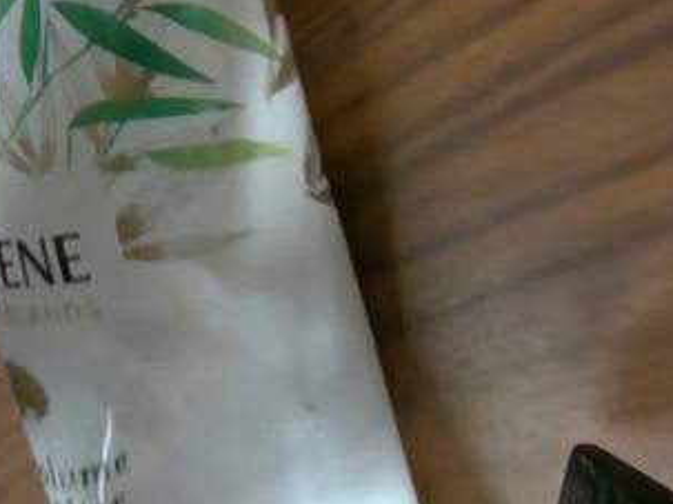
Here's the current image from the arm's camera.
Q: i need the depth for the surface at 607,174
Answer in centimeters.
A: 8.8 centimetres.
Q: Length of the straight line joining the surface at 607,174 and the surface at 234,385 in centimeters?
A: 5.3 centimetres.
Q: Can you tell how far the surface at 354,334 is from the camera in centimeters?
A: 10.1 centimetres.
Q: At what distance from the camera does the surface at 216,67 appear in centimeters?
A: 8.2 centimetres.
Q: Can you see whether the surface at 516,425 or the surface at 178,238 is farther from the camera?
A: The surface at 516,425.
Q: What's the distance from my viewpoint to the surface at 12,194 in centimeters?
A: 8.5 centimetres.
